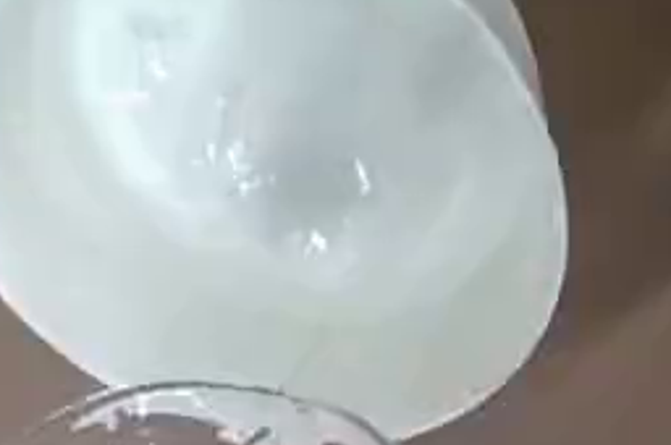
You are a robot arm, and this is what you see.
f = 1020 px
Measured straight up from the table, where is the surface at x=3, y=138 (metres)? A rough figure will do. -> 0.03 meters
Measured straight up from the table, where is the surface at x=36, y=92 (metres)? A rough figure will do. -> 0.02 meters
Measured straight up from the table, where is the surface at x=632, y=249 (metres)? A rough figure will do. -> 0.00 meters
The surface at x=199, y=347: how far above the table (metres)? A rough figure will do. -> 0.03 meters
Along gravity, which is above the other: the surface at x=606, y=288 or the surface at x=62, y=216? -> The surface at x=62, y=216
